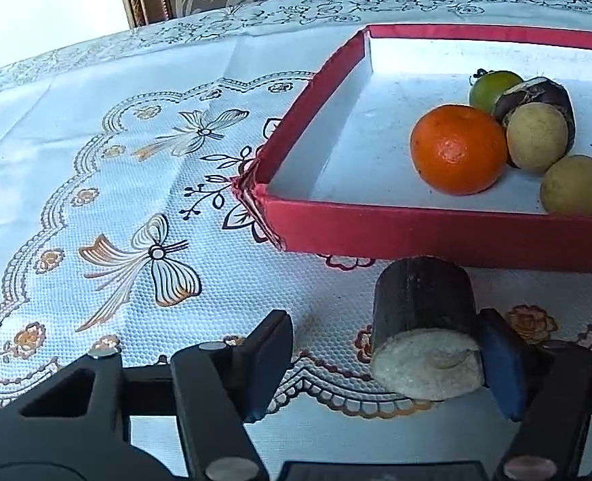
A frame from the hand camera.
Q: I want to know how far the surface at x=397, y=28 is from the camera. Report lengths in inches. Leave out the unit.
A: 12.3
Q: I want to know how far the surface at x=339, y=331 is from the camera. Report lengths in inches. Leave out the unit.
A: 7.1
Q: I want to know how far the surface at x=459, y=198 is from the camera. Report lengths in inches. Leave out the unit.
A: 8.6
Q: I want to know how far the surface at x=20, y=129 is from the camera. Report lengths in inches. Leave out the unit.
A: 15.4
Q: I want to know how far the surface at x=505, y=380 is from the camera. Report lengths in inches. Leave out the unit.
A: 4.2
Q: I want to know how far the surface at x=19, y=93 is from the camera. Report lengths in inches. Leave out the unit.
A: 18.5
